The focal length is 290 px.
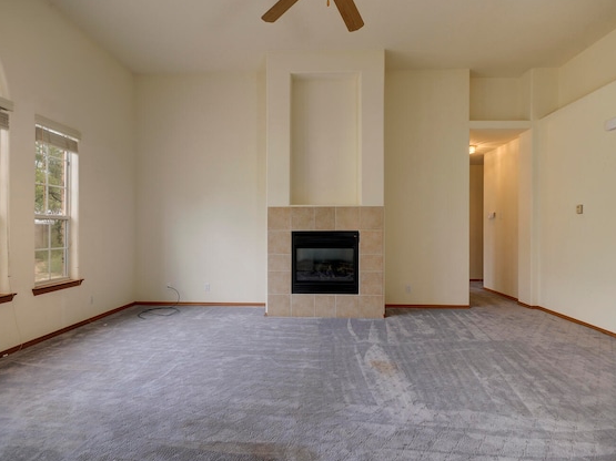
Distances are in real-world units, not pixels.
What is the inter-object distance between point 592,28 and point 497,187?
2.45 metres

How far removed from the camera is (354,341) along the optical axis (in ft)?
9.58

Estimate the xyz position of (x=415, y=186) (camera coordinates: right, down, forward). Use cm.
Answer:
(158, -64, 429)

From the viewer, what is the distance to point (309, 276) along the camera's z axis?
3870 millimetres

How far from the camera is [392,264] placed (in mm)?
4310

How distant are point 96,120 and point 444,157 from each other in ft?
15.3

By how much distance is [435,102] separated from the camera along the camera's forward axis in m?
4.25

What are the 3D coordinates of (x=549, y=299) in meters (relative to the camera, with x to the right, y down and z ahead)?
(3.32, 0.95, 4.01)

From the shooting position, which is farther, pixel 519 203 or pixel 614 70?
pixel 519 203

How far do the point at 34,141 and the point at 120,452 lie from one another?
2990 millimetres

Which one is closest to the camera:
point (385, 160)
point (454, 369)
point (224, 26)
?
point (454, 369)

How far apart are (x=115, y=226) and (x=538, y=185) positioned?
5960mm

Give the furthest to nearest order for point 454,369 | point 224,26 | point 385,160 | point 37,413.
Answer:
point 385,160
point 224,26
point 454,369
point 37,413

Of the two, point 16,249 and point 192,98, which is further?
point 192,98

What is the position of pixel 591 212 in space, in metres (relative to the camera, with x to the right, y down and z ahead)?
(3.28, -0.21, 3.39)

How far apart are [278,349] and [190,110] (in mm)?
3629

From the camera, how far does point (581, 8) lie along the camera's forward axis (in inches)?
118

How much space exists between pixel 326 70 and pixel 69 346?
4.16m

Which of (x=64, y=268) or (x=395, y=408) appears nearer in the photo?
(x=395, y=408)

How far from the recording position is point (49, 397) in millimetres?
1906

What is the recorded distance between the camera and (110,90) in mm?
3949

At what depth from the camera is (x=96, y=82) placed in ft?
12.1

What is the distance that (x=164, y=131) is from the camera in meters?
4.39
